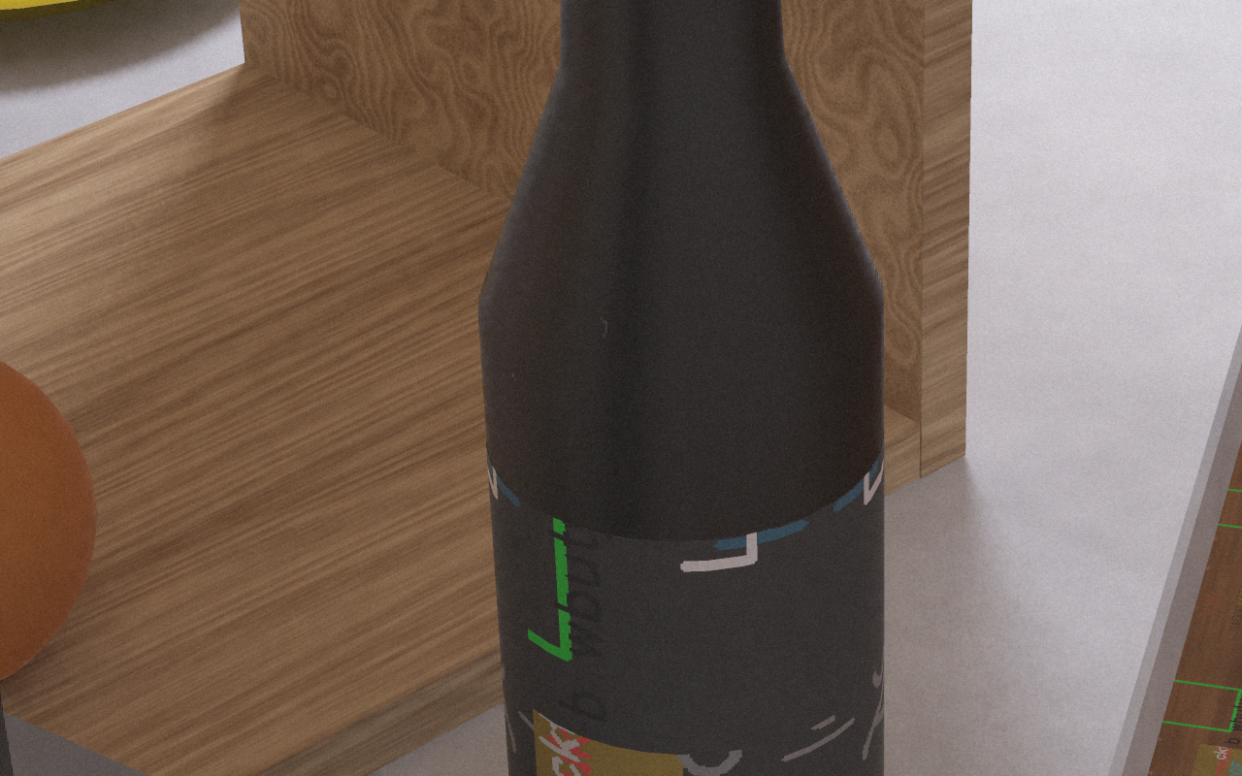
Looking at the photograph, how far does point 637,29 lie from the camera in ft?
1.60

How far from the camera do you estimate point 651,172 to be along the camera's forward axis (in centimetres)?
49.6

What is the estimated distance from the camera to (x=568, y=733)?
21.30 inches

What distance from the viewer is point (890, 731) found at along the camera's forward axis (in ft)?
2.18

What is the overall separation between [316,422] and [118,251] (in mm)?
90

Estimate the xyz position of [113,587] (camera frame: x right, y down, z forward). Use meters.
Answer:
(-0.098, 0.038, 0.690)

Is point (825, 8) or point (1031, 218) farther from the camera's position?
point (1031, 218)

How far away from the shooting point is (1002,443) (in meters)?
0.75

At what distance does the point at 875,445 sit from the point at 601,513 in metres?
0.04

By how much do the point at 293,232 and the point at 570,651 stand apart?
11.55 inches

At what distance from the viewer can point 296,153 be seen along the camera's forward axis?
2.756 ft

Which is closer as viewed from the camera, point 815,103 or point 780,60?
point 780,60

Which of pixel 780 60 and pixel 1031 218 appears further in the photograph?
pixel 1031 218

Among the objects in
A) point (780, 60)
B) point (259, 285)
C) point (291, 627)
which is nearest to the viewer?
point (780, 60)

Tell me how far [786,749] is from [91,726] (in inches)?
6.57

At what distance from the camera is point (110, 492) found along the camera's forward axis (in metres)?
0.72

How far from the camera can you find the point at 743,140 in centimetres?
49.7

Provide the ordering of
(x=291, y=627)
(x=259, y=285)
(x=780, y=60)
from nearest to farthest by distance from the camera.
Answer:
(x=780, y=60), (x=291, y=627), (x=259, y=285)

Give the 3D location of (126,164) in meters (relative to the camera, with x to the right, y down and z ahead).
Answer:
(-0.116, -0.053, 0.839)

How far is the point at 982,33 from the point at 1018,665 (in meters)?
0.27

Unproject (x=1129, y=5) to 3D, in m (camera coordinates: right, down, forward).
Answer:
(0.131, -0.099, 0.921)

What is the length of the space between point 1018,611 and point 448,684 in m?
0.11

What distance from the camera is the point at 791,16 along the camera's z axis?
71.1cm
